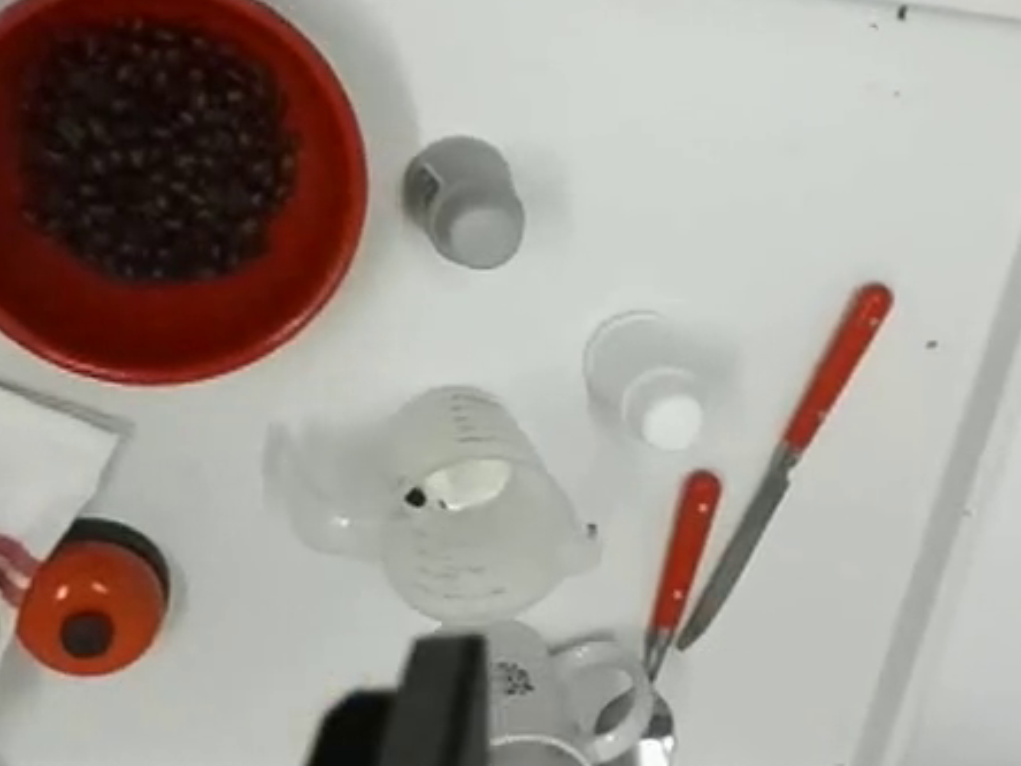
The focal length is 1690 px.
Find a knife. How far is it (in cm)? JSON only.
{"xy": [796, 438], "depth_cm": 80.8}
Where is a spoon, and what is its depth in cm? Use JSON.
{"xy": [679, 562], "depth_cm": 82.6}
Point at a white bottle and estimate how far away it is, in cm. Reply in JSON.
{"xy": [649, 373], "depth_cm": 75.0}
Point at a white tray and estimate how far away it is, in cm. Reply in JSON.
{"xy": [757, 141], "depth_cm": 73.7}
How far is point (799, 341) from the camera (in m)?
0.790
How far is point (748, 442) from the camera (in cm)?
81.0
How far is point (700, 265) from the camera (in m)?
0.760
